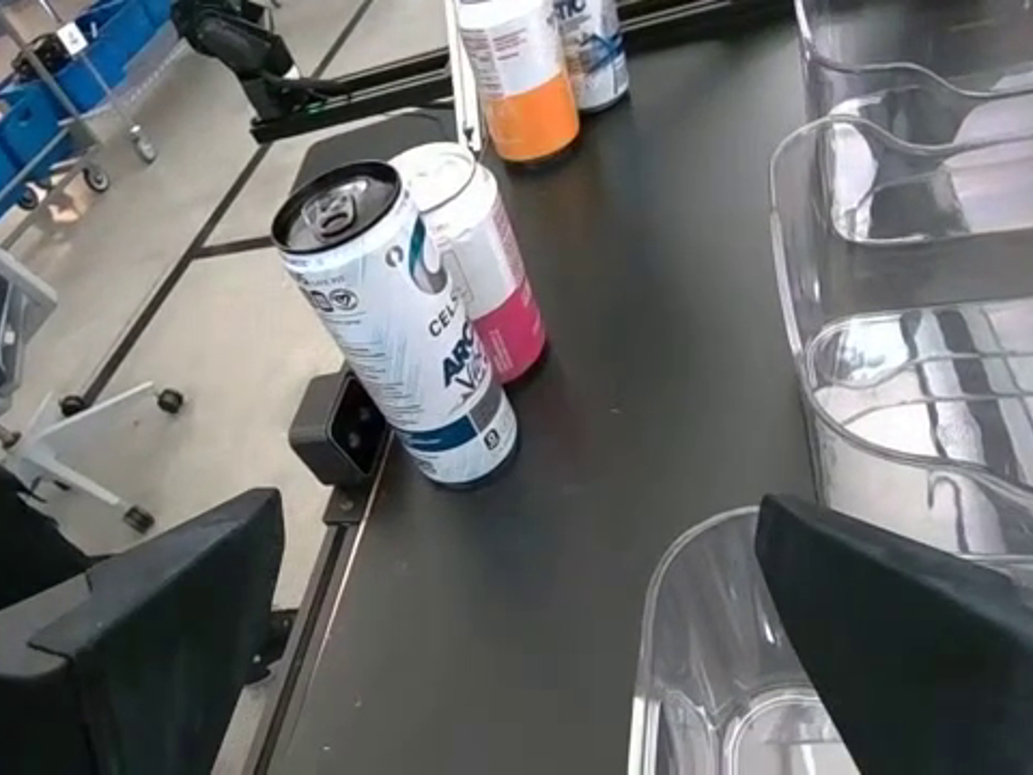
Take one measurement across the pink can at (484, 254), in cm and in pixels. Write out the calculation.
True size ≈ 12.6 cm
Edge pixels: (428, 144), (538, 358)
Size in the image = sqrt((538 - 428)^2 + (358 - 144)^2) = 241 px
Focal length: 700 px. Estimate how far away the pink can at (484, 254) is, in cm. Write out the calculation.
Depth = focal length * true size / size in the image = 700 * 12.6 / 241 = 36.6 cm
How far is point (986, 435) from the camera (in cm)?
27.9
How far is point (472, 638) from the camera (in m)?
0.30
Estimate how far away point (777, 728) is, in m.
0.24
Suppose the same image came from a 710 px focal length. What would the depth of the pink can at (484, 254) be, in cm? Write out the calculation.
Depth = focal length * true size / size in the image = 710 * 12.6 / 241 = 37.1 cm
